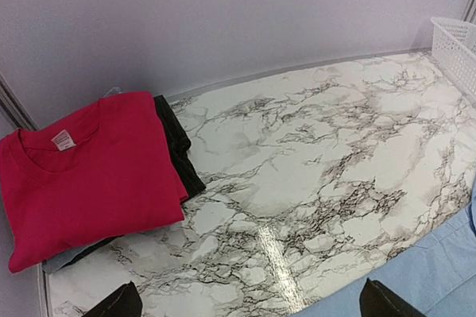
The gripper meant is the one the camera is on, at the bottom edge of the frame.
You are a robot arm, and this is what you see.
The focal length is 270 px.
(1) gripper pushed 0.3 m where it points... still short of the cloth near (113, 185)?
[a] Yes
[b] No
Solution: [b]
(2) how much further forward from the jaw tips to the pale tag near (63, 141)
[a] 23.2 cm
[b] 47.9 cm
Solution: [a]
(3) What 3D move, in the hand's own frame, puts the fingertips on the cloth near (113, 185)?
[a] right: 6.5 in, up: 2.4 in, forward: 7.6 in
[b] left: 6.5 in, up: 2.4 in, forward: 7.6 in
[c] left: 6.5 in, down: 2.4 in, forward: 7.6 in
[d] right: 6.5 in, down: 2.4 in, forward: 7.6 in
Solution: [c]
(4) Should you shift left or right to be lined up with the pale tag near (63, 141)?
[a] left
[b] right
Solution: [a]
